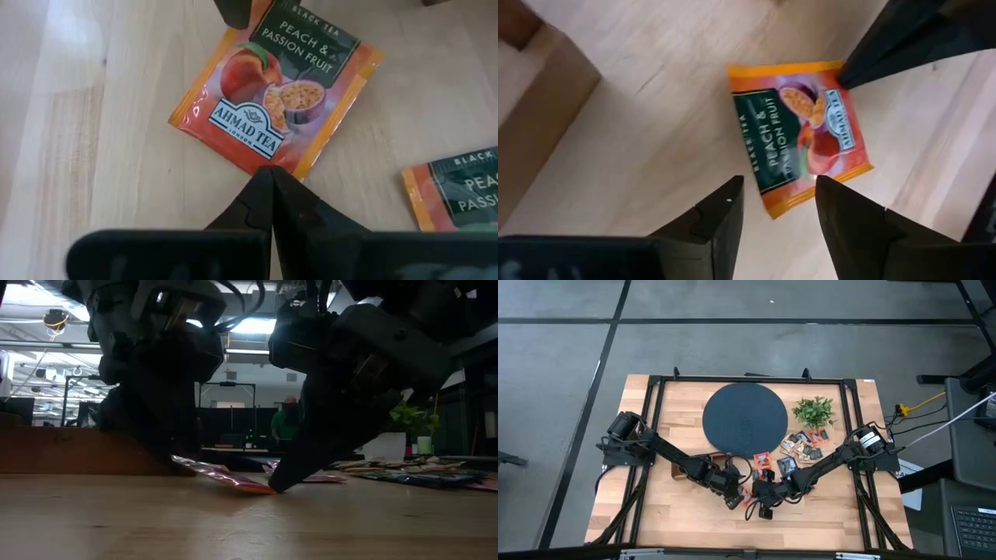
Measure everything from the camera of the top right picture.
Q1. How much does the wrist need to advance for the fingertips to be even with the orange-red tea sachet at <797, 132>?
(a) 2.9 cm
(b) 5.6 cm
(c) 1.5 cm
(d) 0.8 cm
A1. (a)

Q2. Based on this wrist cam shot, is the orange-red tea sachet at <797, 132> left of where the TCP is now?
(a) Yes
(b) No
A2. (b)

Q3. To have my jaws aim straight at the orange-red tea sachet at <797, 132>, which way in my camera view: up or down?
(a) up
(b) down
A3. (a)

